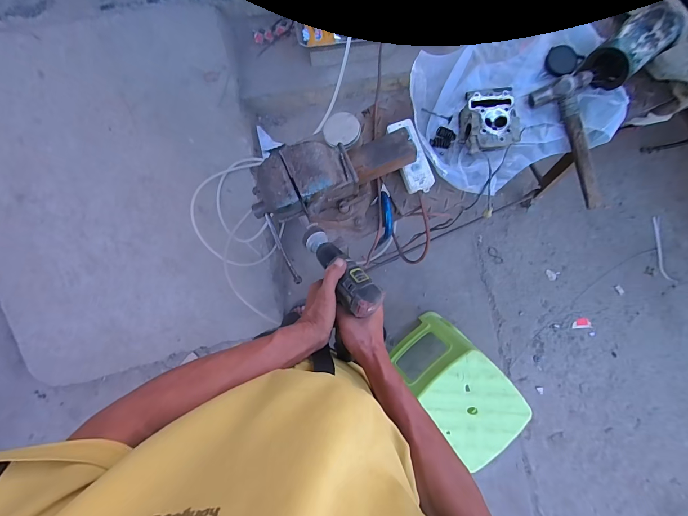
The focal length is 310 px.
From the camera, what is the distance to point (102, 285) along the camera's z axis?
1218 mm

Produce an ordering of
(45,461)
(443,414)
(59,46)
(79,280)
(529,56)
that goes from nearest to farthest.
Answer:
(45,461) → (529,56) → (443,414) → (59,46) → (79,280)

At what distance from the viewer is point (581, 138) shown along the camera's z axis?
26.48 inches

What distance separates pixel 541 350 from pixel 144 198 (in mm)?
1727

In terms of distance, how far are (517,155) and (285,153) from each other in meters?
0.520

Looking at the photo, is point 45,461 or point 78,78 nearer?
point 45,461

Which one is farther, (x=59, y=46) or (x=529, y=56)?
(x=59, y=46)

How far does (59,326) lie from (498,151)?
1.636 m

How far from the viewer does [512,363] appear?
133.8 cm

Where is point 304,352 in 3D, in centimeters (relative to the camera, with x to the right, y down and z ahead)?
(-5.7, 13.6, 45.4)

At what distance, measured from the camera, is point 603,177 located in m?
1.272

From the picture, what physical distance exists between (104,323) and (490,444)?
1.465 m

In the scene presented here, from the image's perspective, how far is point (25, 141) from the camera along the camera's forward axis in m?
1.101

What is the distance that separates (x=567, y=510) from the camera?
4.448 ft

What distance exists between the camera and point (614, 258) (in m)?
1.264

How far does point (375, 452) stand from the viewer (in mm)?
326

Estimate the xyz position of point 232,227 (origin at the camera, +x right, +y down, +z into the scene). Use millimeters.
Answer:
(-432, -116, 1218)

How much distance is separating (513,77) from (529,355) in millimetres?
1122

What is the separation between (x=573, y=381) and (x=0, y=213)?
2.349m

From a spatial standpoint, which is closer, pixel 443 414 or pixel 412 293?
pixel 443 414

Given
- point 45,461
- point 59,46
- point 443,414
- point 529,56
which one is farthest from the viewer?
point 59,46

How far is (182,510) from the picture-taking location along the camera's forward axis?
0.207 meters

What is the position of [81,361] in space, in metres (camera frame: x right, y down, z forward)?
(-1.069, 0.424, 1.285)
